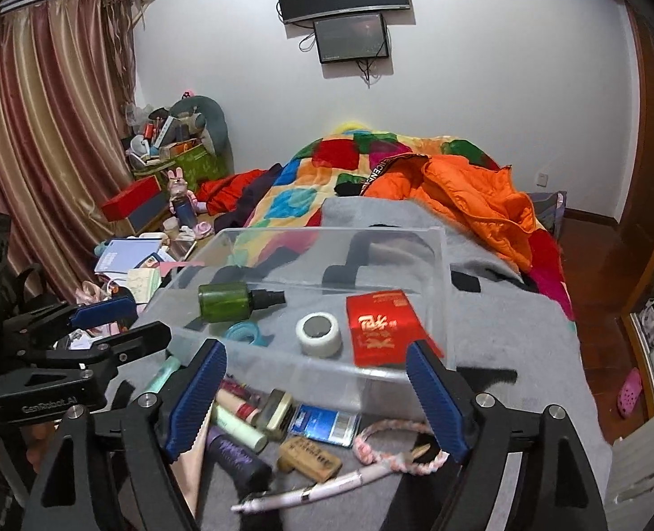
Find the depth of the spot at pixel (357, 204). Reply in plain English.
Answer:
Somewhere near 17.6 in.
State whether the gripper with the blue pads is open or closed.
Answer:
Open
How far is the grey blanket at (512, 334) from me, looking through this camera? Reply in plain English.
Answer:
It's about 8.6 in away.
How far into the scene is the teal tape at (243, 333), counting from the camera? Reply in plain English.
Answer:
Close to 10.3 in.
how far the grey blanket at (512, 334) from the green bottle at (230, 300)
Reply in plain English.
Answer:
Looks like 11.3 in.
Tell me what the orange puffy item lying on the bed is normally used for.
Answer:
It is a jacket, worn to keep warm.
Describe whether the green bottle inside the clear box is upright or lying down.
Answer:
Lying on its side
